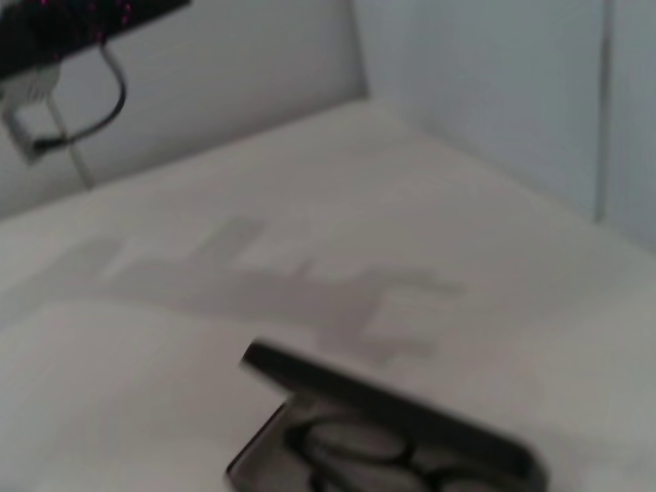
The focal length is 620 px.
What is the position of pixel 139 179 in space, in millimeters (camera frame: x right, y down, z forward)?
(-231, -80, 738)

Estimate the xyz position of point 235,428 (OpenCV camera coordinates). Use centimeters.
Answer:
(-6.5, 11.9, 40.9)

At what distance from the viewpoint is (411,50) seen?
0.658m

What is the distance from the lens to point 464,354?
0.435 metres

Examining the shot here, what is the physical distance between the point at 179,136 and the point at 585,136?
1.482ft

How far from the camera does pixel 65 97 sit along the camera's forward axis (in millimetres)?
665

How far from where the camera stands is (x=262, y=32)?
716mm

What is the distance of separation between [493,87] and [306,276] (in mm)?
245

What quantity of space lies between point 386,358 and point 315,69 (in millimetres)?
443

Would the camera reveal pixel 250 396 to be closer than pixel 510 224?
Yes

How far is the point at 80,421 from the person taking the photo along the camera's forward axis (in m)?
0.435

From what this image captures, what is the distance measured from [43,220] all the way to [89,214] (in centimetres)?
5.5

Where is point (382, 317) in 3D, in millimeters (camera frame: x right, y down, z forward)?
(37, 54, 475)

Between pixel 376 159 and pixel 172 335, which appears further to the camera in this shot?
pixel 376 159

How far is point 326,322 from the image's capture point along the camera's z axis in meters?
0.479

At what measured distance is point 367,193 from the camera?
62.7cm

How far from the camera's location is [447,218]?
1.875 ft

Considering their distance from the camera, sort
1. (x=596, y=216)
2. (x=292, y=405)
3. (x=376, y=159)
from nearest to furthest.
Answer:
(x=292, y=405) → (x=596, y=216) → (x=376, y=159)

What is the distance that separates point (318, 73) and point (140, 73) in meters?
0.210

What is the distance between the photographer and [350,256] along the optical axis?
0.540 meters

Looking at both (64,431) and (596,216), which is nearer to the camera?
(64,431)

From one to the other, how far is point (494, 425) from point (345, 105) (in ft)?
1.722

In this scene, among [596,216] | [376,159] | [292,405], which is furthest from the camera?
[376,159]
